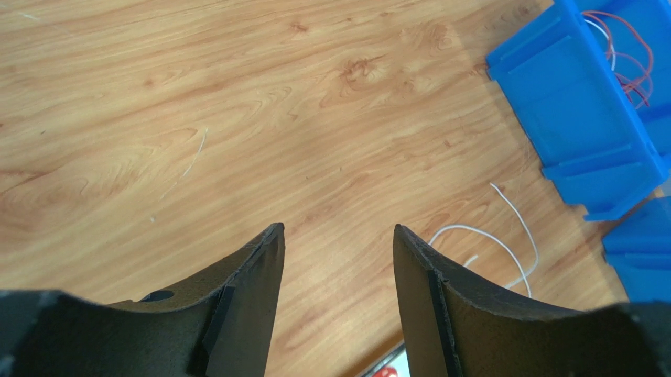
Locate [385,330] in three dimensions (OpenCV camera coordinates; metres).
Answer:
(0.042, 0.128, 0.314)

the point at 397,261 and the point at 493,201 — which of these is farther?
the point at 493,201

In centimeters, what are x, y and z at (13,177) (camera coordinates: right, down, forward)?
(-23.4, -1.0, 24.1)

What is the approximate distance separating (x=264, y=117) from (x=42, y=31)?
178mm

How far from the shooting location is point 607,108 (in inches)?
12.55

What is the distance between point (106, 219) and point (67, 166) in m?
0.049

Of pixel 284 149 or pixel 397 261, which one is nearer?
pixel 397 261

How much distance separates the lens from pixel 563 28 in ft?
1.035

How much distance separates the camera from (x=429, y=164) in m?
0.359

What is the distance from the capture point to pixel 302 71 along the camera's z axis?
329 millimetres

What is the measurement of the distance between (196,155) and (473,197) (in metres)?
0.282

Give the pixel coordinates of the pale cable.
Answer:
(502, 243)

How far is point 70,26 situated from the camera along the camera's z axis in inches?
10.59

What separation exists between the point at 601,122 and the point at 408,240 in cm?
32.2

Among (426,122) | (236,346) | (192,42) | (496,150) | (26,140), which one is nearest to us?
(236,346)

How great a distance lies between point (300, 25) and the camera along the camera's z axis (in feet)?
1.104

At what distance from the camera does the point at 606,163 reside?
1.122 ft

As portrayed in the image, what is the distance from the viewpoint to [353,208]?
323mm
